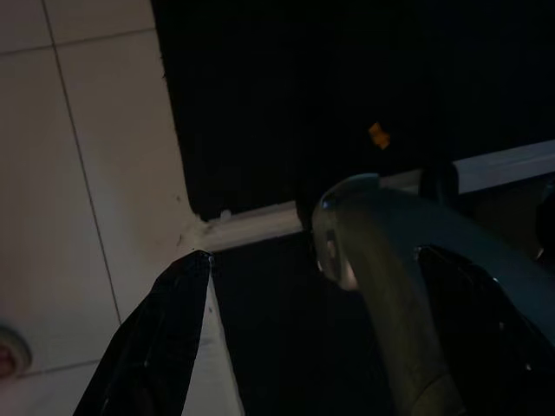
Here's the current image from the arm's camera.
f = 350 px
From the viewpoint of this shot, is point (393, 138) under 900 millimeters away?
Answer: yes
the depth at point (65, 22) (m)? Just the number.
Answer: 0.565
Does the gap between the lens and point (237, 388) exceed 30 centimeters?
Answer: yes
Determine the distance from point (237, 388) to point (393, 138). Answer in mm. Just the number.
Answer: 523
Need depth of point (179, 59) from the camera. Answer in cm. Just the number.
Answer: 56.1
